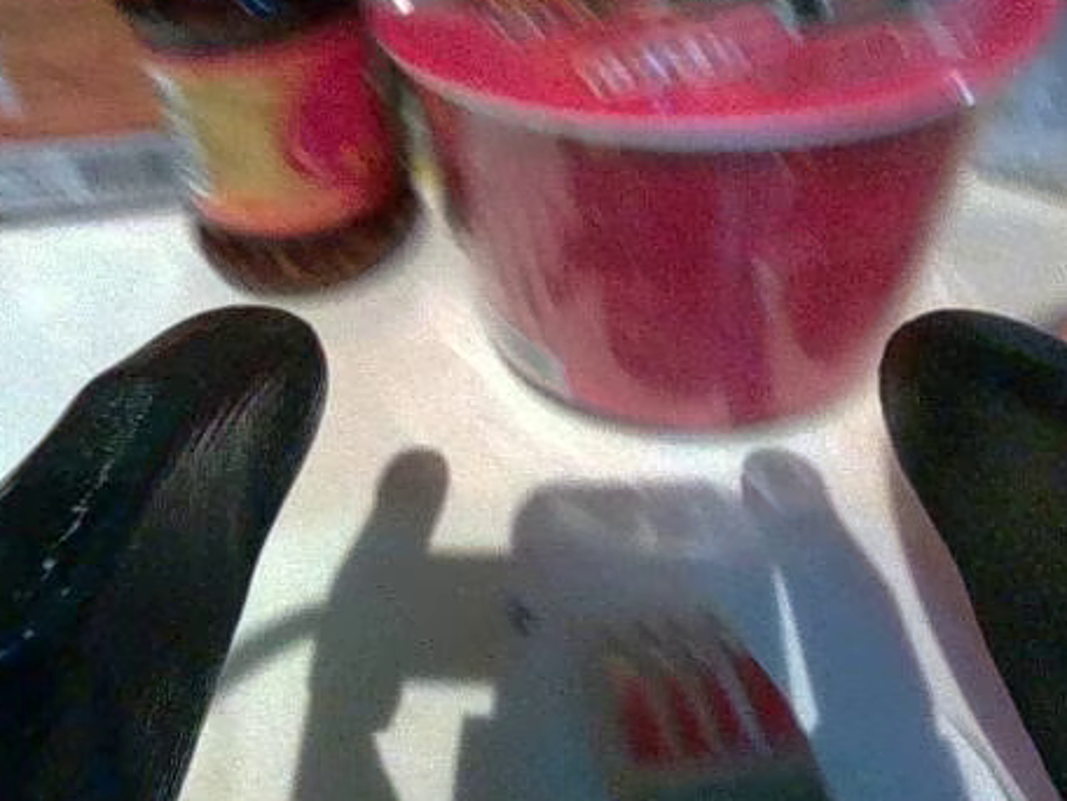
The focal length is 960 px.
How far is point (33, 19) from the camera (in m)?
0.244
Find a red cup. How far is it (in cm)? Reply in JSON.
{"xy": [696, 195], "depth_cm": 15.5}
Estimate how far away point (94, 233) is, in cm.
28.6
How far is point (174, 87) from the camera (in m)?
0.215
